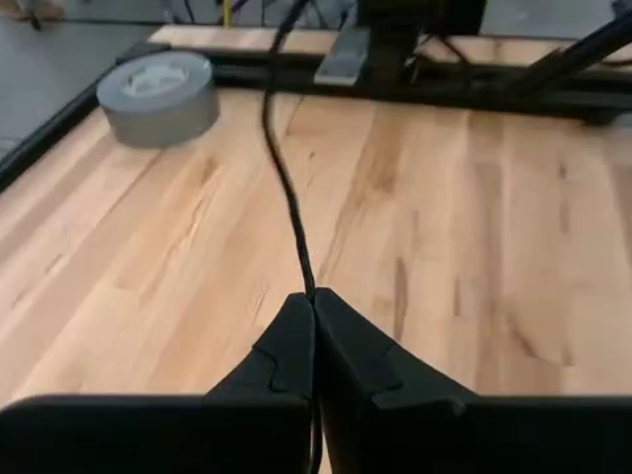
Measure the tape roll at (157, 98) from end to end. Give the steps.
Real span ≈ 12.2 cm
Edge pixels: (105, 113), (213, 87)
Apparent span = √((213 − 105)² + (113 − 87)²) = 111 px
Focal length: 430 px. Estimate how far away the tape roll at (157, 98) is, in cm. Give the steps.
Distance from the camera = focal length × real span ÷ apparent span = 430 × 12.2 ÷ 111 = 47.3 cm
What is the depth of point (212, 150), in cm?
46.8
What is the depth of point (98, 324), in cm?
33.1
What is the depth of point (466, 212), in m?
0.369
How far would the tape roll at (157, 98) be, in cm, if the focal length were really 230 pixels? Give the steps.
Distance from the camera = focal length × real span ÷ apparent span = 230 × 12.2 ÷ 111 = 25.3 cm
